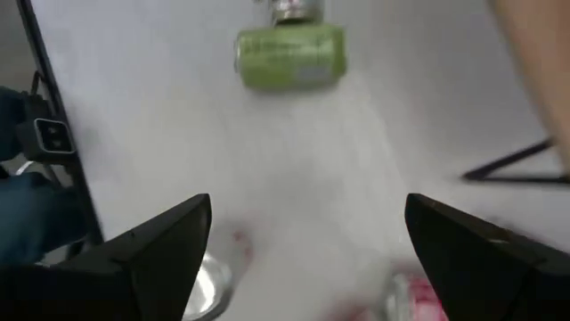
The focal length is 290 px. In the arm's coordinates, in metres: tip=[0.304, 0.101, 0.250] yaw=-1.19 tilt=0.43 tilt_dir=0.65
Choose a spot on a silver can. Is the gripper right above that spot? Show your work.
Silver can: pixel (307, 13)
Going straight down, the gripper lands at: (318, 186)
Gap right in the picture ≈ -0.009 m
Gap up in the picture ≈ 0.189 m
Picture right, in the arm's axes = (cos(yaw), sin(yaw)) = (cos(-1.19), sin(-1.19)) = (0.372, -0.928)
Picture up, in the arm's axes = (-sin(yaw), cos(yaw)) = (0.928, 0.372)
Move = gap right × picture right + gap up × picture up = -0.009 × (0.372, -0.928) + 0.189 × (0.928, 0.372) = (0.172, 0.079) m
Goal = tip + move = (0.304, 0.101) + (0.172, 0.079) = (0.476, 0.180) m
Distance to move = √(0.172² + 0.079²) = 0.189 m
Lined up (within 0.02 m)? 0.189 ≥ 0.02, so no
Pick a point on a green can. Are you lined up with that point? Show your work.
Green can: pixel (289, 56)
Going straight down, the gripper lands at: (318, 186)
Gap right in the picture ≈ -0.028 m
Gap up in the picture ≈ 0.139 m
Picture right, in the arm's axes = (cos(yaw), sin(yaw)) = (cos(-1.19), sin(-1.19)) = (0.372, -0.928)
Picture up, in the arm's axes = (-sin(yaw), cos(yaw)) = (0.928, 0.372)
Move = gap right × picture right + gap up × picture up = -0.028 × (0.372, -0.928) + 0.139 × (0.928, 0.372) = (0.119, 0.078) m
Goal = tip + move = (0.304, 0.101) + (0.119, 0.078) = (0.423, 0.179) m
Distance to move = √(0.119² + 0.078²) = 0.142 m
Lined up (within 0.02 m)? 0.142 ≥ 0.02, so no
